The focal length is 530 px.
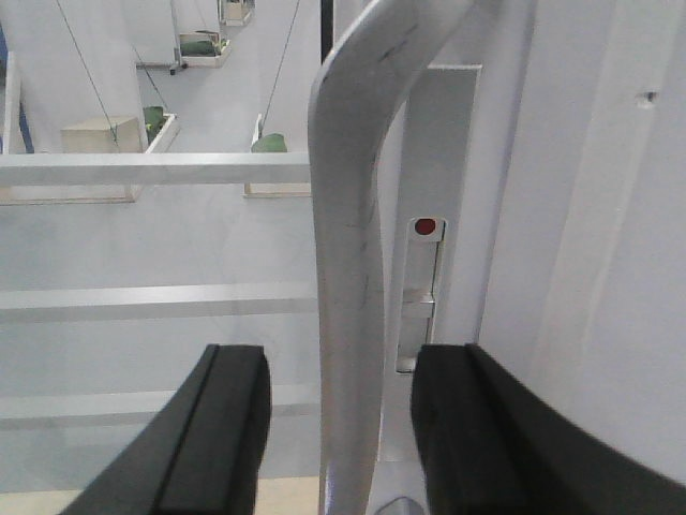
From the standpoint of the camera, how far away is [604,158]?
0.22 meters

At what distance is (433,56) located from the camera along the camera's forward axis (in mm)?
187

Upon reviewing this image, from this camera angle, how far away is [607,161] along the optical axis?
219 mm

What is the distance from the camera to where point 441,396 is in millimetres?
97

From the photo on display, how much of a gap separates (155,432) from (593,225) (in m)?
0.20

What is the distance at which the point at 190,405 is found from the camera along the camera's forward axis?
92 millimetres

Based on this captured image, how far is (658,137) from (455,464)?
0.19 meters

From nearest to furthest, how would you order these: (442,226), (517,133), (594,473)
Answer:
(594,473), (517,133), (442,226)

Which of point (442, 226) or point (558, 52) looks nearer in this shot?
point (558, 52)

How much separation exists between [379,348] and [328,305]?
2.8cm

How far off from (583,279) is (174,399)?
0.662 ft

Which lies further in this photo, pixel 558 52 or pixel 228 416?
pixel 558 52

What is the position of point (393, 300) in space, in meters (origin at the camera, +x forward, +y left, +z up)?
(0.300, -0.027, -0.035)

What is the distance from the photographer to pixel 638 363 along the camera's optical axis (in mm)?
271

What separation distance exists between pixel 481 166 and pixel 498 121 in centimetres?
1.9

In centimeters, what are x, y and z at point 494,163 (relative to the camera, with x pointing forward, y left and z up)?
(21.6, -6.0, 3.1)

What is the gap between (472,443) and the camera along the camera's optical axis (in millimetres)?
85

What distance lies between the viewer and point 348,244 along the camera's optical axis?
18.3 centimetres

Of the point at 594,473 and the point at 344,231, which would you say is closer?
the point at 594,473

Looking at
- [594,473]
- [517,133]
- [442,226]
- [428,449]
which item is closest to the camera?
[594,473]

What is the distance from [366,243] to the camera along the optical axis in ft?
0.61

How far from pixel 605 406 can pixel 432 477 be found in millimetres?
226

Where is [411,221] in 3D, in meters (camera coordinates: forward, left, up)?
(0.268, -0.033, 0.009)
